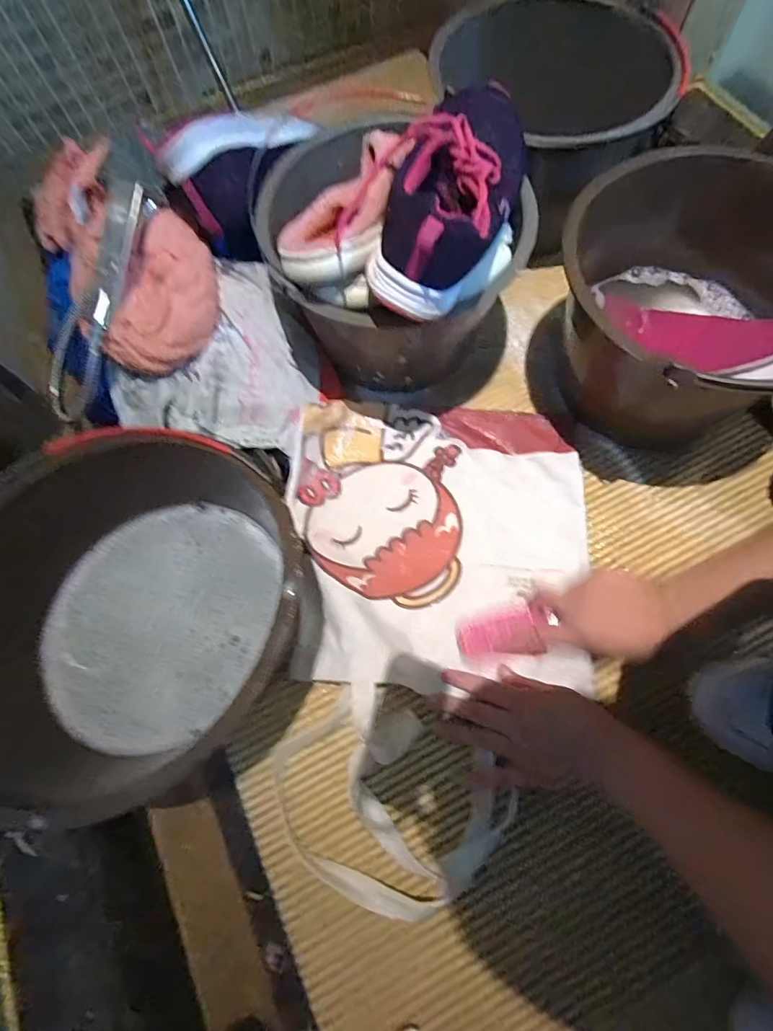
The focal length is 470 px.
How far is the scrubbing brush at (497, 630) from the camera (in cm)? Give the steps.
Opposite edges: (457, 632), (548, 627)
True span across the line of sight ~ 9.2 cm
Span in pixels = sqrt((548 - 457)**2 + (632 - 627)**2) = 91 px
Depth = focal length * true span / span in pixels = 470 * 9.2 / 91 = 47.5 cm
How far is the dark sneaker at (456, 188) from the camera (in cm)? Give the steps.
Opposite edges: (490, 83), (421, 321)
True span across the line of sight ~ 21.5 cm
Span in pixels = sqrt((490 - 421)**2 + (321 - 83)**2) = 248 px
Depth = focal length * true span / span in pixels = 470 * 21.5 / 248 = 40.7 cm
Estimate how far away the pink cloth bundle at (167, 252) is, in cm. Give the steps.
Opposite edges: (65, 140), (197, 357)
True span across the line of sight ~ 28.6 cm
Span in pixels = sqrt((197 - 65)**2 + (357 - 140)**2) = 254 px
Depth = focal length * true span / span in pixels = 470 * 28.6 / 254 = 52.9 cm
